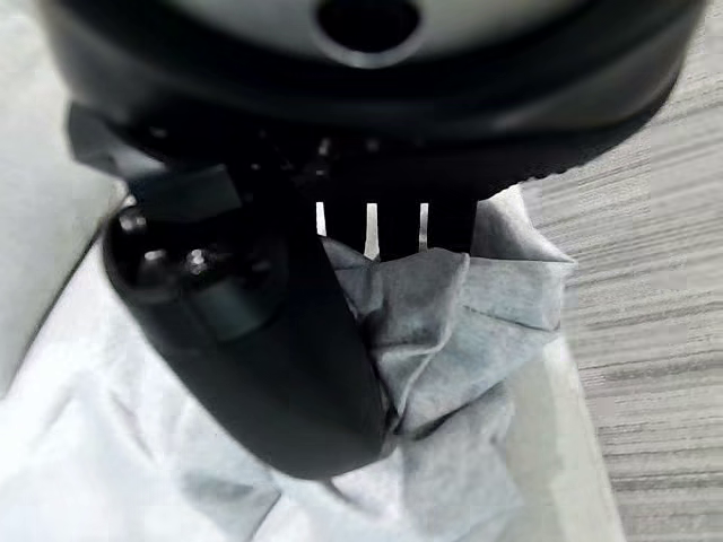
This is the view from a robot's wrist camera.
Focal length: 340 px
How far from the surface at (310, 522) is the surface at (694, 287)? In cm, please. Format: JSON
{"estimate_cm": 67.5}
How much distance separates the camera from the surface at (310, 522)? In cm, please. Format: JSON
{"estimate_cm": 13.6}
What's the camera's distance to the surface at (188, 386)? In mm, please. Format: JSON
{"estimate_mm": 73}
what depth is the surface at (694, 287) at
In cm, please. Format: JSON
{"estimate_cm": 53.0}
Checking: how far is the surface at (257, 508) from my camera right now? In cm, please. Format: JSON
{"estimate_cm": 15.8}
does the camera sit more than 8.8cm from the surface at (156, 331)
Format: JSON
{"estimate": false}
